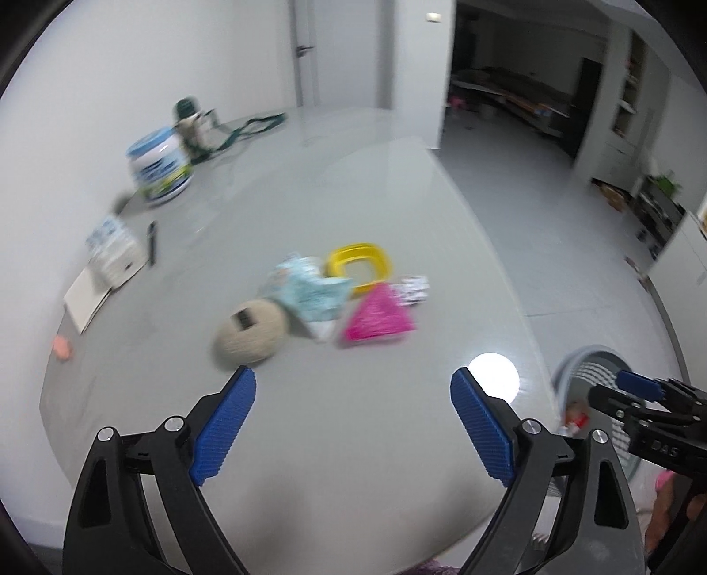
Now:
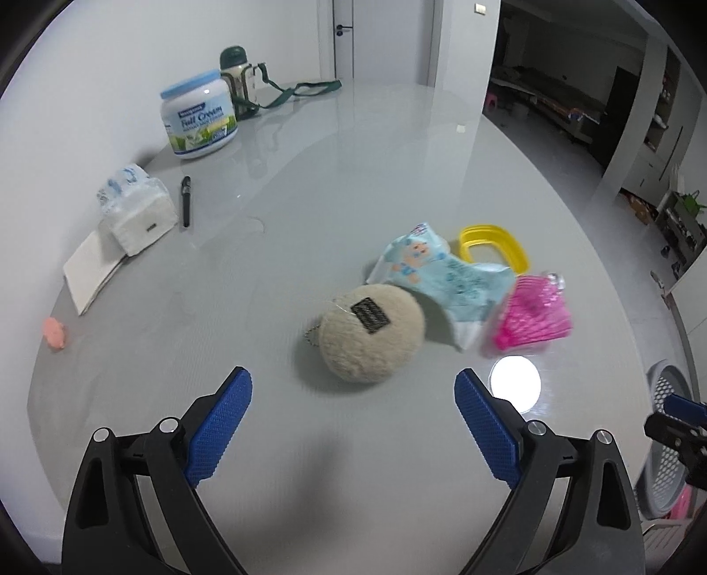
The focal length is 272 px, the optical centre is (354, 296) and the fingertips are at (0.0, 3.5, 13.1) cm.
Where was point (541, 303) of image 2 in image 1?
[393, 303]
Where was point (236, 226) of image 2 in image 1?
[187, 260]
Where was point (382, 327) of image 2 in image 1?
[249, 327]
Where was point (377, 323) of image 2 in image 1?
[245, 324]
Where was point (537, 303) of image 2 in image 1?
[389, 303]
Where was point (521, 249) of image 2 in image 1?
[387, 260]
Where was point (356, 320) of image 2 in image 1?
[232, 323]
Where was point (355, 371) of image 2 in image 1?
[235, 355]
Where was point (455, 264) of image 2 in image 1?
[303, 281]
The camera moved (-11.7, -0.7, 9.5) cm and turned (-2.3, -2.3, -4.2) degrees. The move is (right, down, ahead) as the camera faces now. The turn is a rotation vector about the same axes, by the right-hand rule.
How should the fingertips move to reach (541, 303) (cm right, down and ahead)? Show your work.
Match in image 1: (393, 303)
Lens distortion: too large to triangulate
Depth ~ 18.6 cm
Right of the camera ~ 15.6 cm
Down from the camera ~ 0.6 cm
From the fingertips = (right, down, depth) - fingertips = (15.6, 0.6, 18.6) - (0.0, 3.5, 13.1) = (15.6, -2.9, 5.5) cm
Would closing now pinch that exact spot? no
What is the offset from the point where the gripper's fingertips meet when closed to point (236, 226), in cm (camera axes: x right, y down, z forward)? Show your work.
Match in image 1: (187, 260)
Lens distortion: too large to triangulate
Depth ~ 28.8 cm
Right of the camera ~ -13.7 cm
Down from the camera ~ -8.1 cm
From the fingertips = (right, down, depth) - fingertips = (-13.7, -8.1, 28.8) - (0.0, 3.5, 13.1) = (-13.7, -11.6, 15.7) cm
Would closing now pinch that exact spot? no
